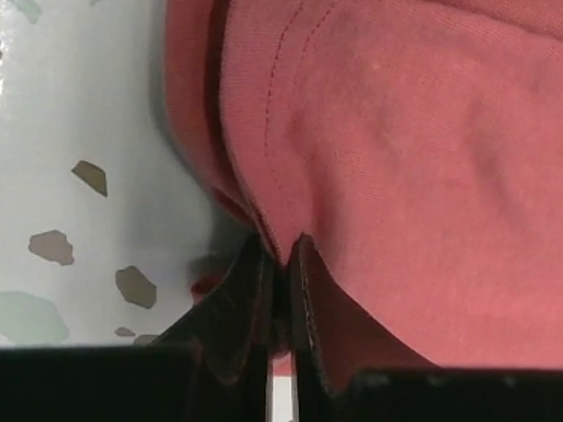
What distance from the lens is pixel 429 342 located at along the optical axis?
0.575ft

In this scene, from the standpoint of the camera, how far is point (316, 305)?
0.099m

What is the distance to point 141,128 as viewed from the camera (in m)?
0.130

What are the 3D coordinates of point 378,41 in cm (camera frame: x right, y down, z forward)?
(2.1, -3.7, 12.8)

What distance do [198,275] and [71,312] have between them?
32 millimetres

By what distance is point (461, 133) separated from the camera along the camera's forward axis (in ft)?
0.477

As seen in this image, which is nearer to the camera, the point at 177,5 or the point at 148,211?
the point at 177,5

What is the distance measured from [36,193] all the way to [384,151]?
0.080m

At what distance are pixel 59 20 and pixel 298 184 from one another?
0.207 feet

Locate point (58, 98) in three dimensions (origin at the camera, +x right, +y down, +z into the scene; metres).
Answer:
(-0.047, -0.024, 0.123)

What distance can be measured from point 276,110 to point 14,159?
5.8cm

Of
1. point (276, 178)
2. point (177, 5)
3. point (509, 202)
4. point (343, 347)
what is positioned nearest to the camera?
point (343, 347)

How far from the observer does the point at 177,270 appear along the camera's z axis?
15.0 cm

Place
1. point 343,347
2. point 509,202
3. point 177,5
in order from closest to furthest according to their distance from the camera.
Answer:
point 343,347
point 177,5
point 509,202

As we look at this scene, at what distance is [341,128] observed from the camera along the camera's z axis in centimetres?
13.7

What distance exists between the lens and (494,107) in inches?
5.64

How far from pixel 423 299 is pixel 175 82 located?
3.61 inches

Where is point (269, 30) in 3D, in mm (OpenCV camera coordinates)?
(-3, -37, 121)

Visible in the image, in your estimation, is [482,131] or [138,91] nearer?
[138,91]

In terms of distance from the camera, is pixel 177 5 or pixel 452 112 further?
pixel 452 112

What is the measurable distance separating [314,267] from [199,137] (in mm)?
38

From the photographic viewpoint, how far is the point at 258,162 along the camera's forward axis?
13.4cm

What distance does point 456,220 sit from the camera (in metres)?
0.158
